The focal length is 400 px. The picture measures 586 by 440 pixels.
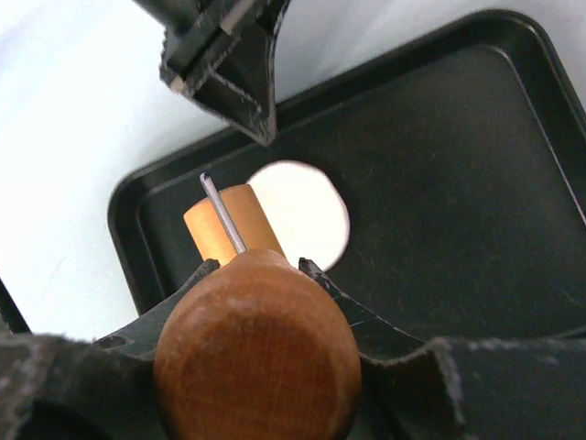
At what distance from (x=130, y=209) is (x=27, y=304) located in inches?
5.77

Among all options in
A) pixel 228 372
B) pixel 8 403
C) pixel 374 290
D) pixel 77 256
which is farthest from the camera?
pixel 77 256

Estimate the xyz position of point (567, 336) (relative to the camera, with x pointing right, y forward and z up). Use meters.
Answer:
(0.186, 0.281, -0.080)

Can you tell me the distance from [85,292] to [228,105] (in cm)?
21.8

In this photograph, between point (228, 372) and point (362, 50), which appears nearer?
point (228, 372)

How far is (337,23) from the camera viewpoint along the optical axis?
1.019 feet

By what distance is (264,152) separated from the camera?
0.317 m

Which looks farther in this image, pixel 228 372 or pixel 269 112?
pixel 269 112

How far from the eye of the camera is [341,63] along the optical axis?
12.19 inches

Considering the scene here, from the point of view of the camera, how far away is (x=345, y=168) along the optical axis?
307 mm

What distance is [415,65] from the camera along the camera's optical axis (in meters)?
0.295

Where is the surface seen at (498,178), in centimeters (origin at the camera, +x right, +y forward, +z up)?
(14.5, 29.0, 2.9)

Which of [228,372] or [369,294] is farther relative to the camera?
[369,294]

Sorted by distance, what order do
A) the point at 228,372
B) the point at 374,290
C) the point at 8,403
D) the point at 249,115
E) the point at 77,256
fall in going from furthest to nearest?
the point at 77,256 → the point at 374,290 → the point at 249,115 → the point at 228,372 → the point at 8,403

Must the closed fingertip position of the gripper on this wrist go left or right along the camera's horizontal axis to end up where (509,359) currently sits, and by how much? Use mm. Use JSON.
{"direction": "right", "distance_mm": 31}

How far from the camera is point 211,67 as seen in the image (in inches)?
9.13

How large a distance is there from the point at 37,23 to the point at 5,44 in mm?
42

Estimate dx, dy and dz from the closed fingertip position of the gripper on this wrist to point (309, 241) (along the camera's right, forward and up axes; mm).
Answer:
(24, 159, 1)

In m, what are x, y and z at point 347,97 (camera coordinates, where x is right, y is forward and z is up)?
(0.041, 0.303, 0.093)

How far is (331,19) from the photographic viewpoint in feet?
1.022

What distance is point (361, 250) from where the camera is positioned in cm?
30.5

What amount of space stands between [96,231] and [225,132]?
0.153 m

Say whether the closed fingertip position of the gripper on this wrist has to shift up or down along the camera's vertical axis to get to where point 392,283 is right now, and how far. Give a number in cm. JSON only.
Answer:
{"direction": "down", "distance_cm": 3.0}

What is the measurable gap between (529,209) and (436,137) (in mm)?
81

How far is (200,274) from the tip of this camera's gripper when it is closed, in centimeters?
3.1

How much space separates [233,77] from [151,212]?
0.471 feet

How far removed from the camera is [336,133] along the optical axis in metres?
0.308
